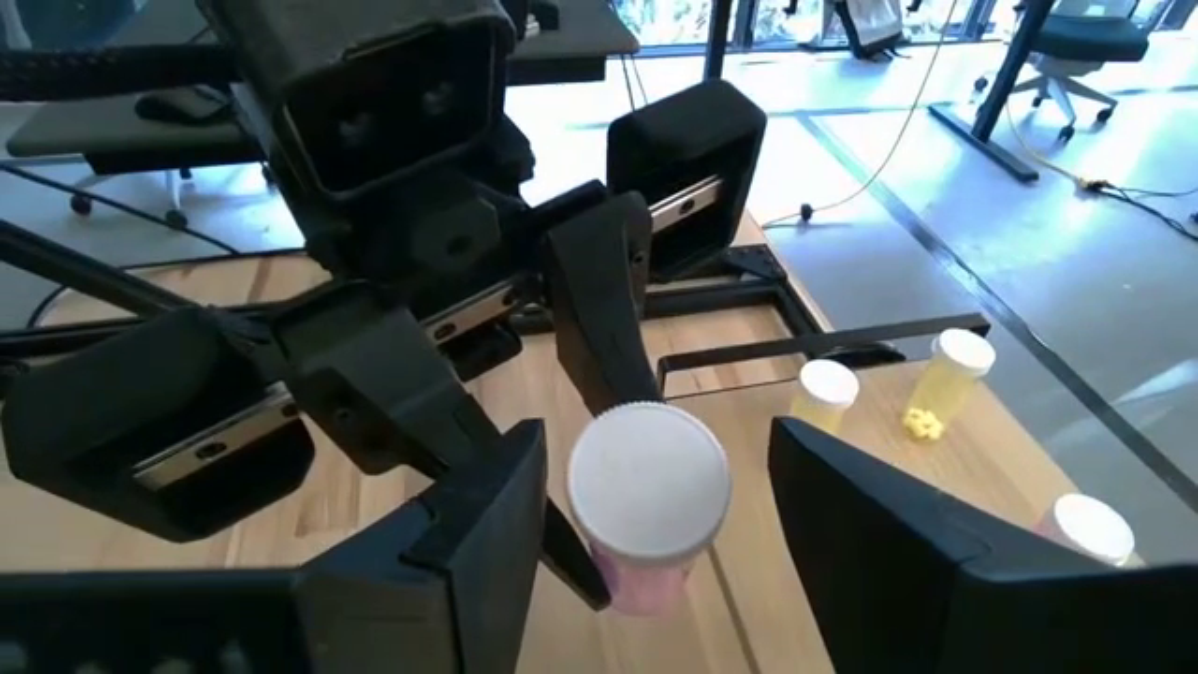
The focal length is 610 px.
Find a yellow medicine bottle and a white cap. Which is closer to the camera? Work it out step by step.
Yellow medicine bottle: pixel (963, 352), depth ≈ 29.5 cm
White cap: pixel (646, 474), depth ≈ 9.3 cm
Comparison: 9.3 < 29.5
Answer: white cap
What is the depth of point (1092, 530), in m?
0.23
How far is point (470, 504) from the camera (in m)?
0.07
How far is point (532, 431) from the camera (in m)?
0.10
